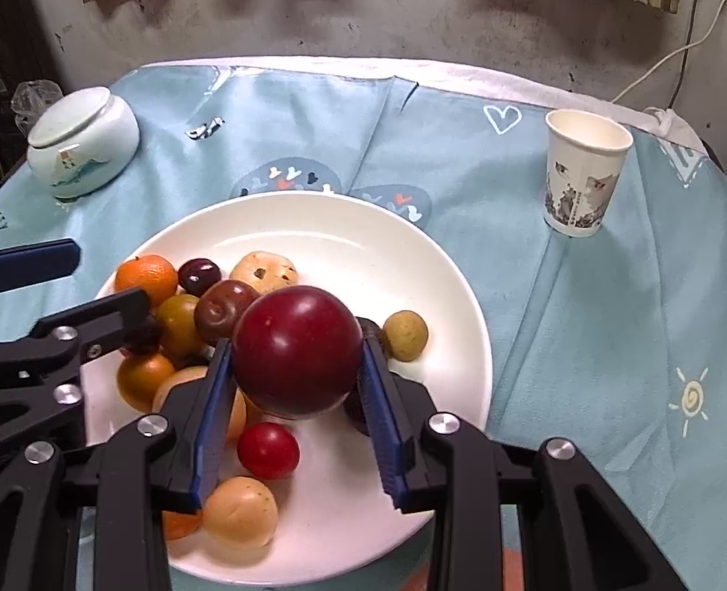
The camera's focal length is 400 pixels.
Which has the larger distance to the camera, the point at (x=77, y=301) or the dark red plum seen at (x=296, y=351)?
point at (x=77, y=301)
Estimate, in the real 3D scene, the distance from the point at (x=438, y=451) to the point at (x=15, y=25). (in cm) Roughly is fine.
167
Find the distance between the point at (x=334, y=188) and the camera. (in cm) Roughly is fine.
33
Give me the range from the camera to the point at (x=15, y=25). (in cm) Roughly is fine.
73
